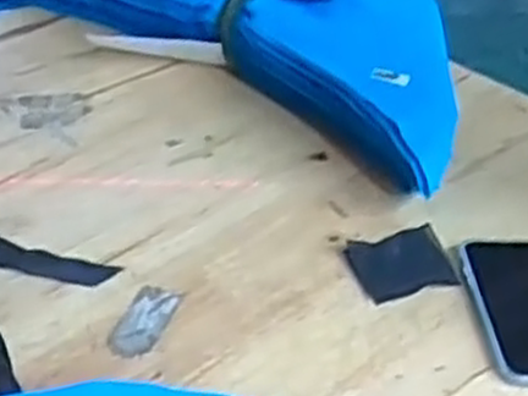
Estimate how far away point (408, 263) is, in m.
0.74
